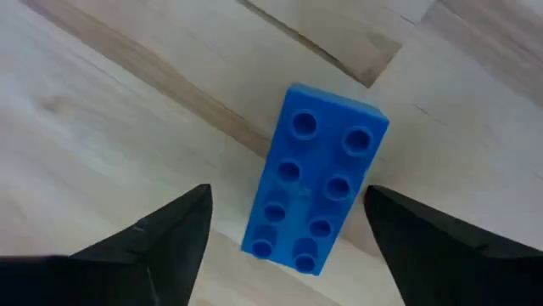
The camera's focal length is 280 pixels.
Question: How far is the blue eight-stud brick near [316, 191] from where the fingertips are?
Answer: 2.3 cm

